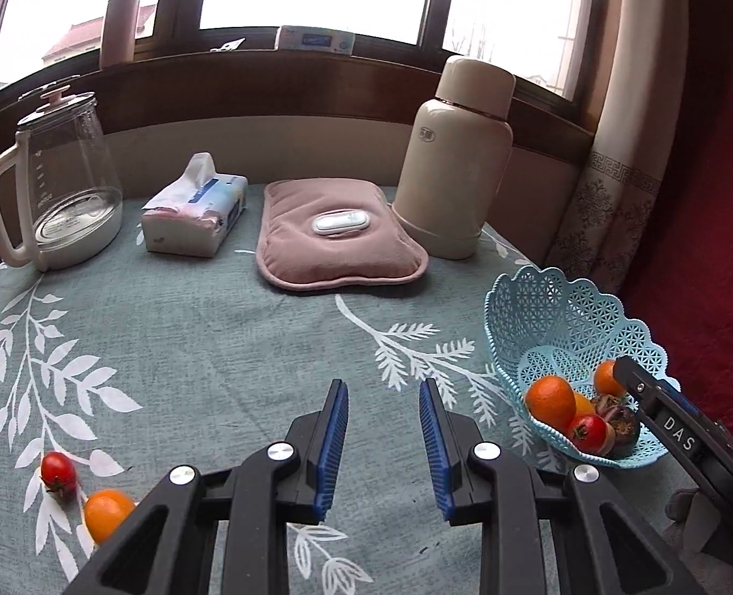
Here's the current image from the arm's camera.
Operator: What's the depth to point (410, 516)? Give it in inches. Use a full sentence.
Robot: Point (410, 516) lies at roughly 6.2 in from the camera.
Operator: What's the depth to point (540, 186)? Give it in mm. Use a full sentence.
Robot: Relative to the camera, point (540, 186) sits at a depth of 762 mm.
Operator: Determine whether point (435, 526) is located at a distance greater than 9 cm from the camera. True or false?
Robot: true
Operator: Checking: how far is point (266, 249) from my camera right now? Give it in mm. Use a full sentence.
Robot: Looking through the camera, point (266, 249) is about 314 mm away.
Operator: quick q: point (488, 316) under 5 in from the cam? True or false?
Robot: false
